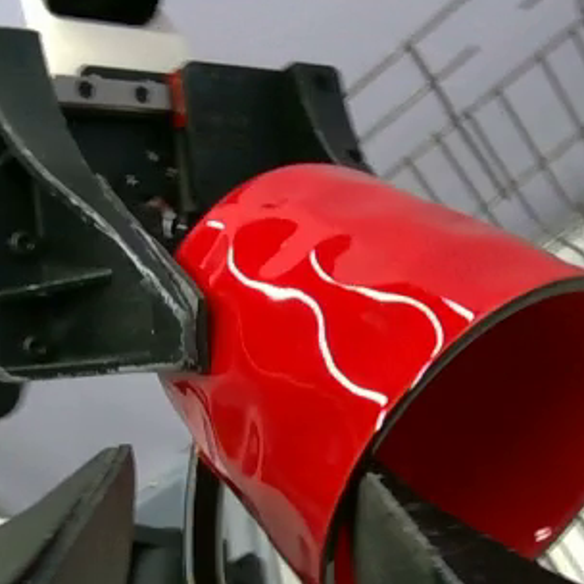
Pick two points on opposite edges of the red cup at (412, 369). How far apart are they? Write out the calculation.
Real size ≈ 11.0 cm
Edges: (273, 172), (541, 550)
Size in pixels = √((541 − 273)² + (550 − 172)²) = 463 px
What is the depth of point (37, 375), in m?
0.203
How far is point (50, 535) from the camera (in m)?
0.095
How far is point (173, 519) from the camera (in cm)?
76.4
